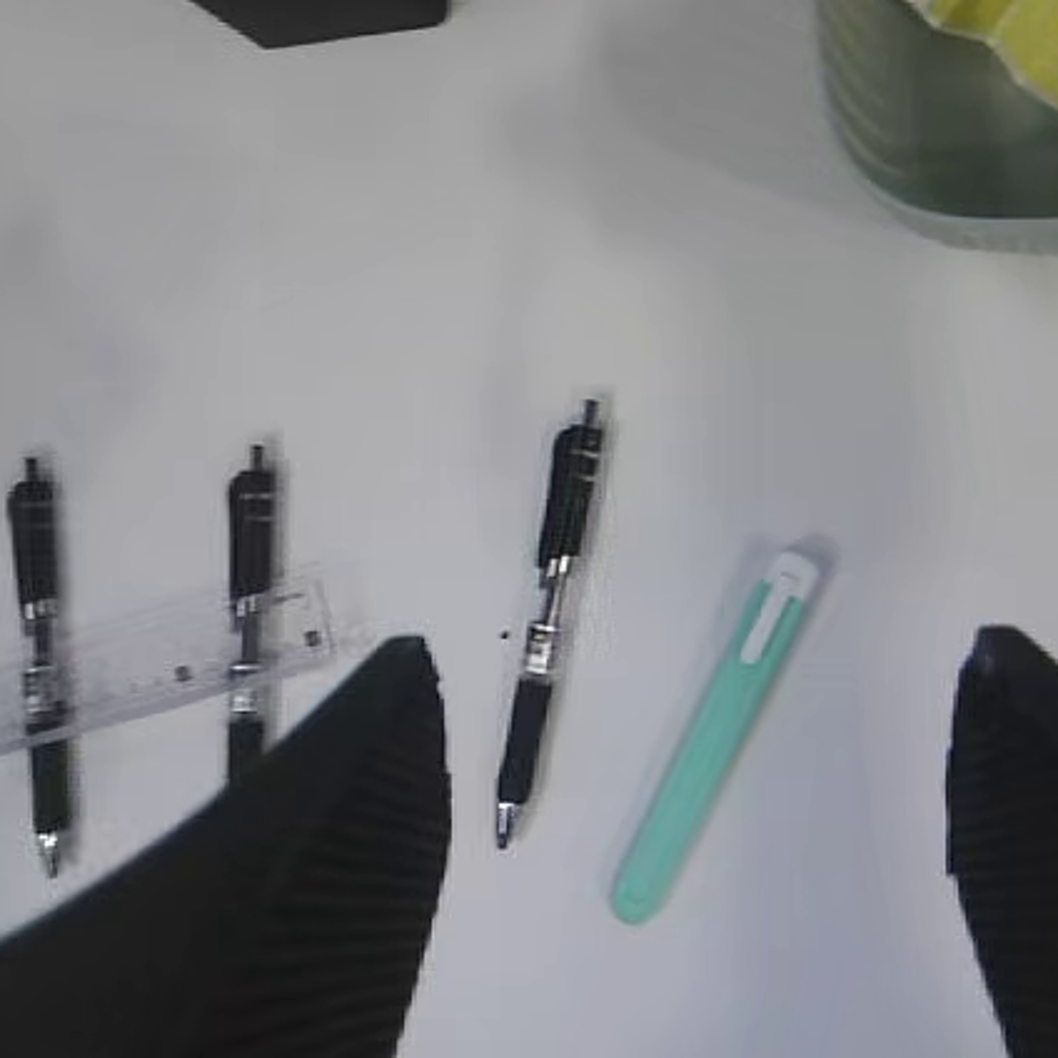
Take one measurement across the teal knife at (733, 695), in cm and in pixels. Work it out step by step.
Physical span ≈ 12.7 cm
Edge pixels: (626, 922), (801, 555)
Span in pixels = √((801 − 626)² + (922 − 555)²) = 407 px
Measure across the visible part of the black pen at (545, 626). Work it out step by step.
Physical span ≈ 14.5 cm
Edge pixels: (505, 848), (585, 406)
Span in pixels = √((585 − 505)² + (848 − 406)²) = 449 px
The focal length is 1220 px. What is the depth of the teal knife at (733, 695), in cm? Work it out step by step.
Depth = focal length × physical span ÷ span in pixels = 1220 × 12.7 ÷ 407 = 38.1 cm
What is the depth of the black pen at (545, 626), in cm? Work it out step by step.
Depth = focal length × physical span ÷ span in pixels = 1220 × 14.5 ÷ 449 = 39.4 cm
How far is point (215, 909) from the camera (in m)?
0.074
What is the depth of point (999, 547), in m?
0.373
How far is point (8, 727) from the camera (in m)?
0.438
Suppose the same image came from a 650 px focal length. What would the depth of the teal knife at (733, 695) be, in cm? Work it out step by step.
Depth = focal length × physical span ÷ span in pixels = 650 × 12.7 ÷ 407 = 20.3 cm
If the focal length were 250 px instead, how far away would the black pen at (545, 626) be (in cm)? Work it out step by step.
Depth = focal length × physical span ÷ span in pixels = 250 × 14.5 ÷ 449 = 8.1 cm
